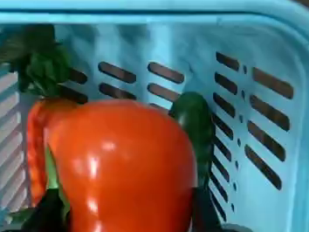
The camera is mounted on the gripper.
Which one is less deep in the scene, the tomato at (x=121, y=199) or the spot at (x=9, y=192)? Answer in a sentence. The tomato at (x=121, y=199) is the nearer one.
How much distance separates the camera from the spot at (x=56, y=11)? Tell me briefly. Around 12.1 cm.
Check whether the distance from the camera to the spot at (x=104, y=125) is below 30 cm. yes
